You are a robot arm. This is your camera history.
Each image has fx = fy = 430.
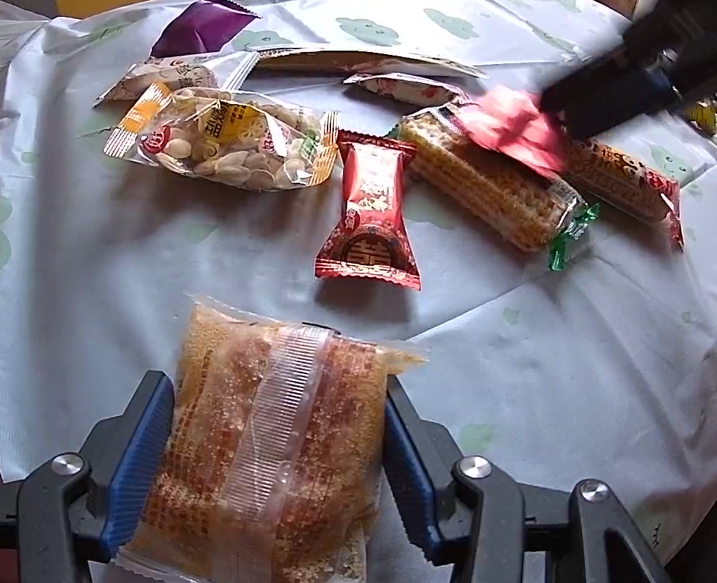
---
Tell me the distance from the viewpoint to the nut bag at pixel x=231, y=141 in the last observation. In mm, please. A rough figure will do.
173 mm
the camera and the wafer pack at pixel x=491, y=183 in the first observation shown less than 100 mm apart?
no
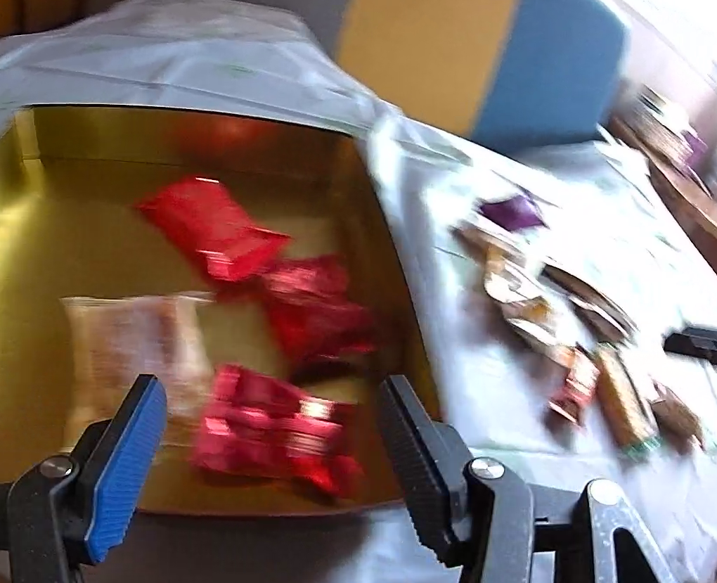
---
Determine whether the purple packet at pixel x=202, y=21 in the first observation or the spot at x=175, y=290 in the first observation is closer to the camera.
the spot at x=175, y=290 in the first observation
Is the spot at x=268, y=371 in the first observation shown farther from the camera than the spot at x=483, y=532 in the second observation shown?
yes
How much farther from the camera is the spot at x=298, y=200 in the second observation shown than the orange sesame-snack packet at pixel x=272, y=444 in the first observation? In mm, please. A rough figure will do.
237 mm
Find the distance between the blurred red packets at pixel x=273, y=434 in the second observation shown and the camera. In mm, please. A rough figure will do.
186 mm
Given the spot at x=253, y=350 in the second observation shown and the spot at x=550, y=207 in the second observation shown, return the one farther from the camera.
the spot at x=550, y=207 in the second observation shown
